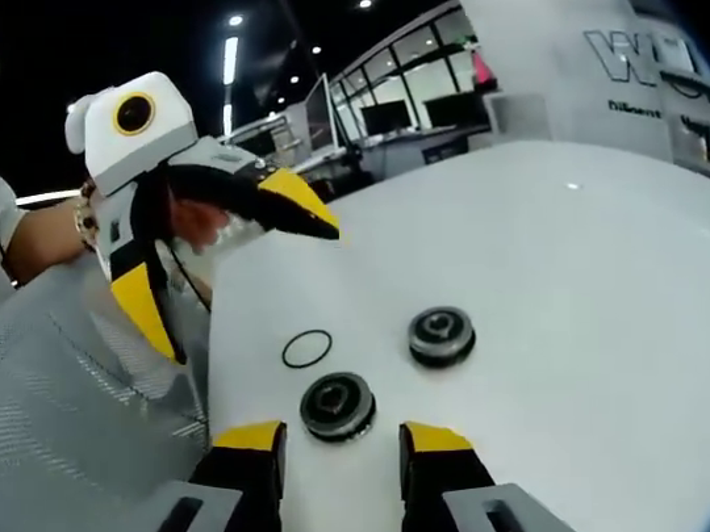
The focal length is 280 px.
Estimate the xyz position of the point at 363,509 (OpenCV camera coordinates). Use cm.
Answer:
(0.6, 11.2, 9.2)

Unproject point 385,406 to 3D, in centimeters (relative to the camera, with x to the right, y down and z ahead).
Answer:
(1.9, 8.1, 14.5)

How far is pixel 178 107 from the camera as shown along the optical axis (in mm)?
126

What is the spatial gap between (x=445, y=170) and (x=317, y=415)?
0.670m

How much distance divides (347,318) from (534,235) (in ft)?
0.721

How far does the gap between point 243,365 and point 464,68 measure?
12.576 feet

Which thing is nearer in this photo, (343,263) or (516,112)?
(343,263)

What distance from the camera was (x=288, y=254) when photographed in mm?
438

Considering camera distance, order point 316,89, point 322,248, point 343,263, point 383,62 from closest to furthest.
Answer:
point 343,263, point 322,248, point 316,89, point 383,62

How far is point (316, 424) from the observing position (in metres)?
0.127

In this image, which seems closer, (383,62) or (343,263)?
(343,263)

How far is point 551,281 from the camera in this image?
18.9cm

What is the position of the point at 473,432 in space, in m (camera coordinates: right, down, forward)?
(0.062, 0.083, 0.112)

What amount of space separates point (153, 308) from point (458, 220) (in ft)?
1.143

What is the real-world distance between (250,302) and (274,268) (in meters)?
0.086

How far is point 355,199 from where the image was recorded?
63.7cm

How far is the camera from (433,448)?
74 mm

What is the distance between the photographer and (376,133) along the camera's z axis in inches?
104.36

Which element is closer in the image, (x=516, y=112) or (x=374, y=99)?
(x=516, y=112)

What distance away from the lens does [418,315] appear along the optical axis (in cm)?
18.0

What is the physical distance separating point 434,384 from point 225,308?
11.24 inches

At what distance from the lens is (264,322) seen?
270 millimetres

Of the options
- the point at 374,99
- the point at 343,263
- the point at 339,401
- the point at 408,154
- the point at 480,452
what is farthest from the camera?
the point at 374,99
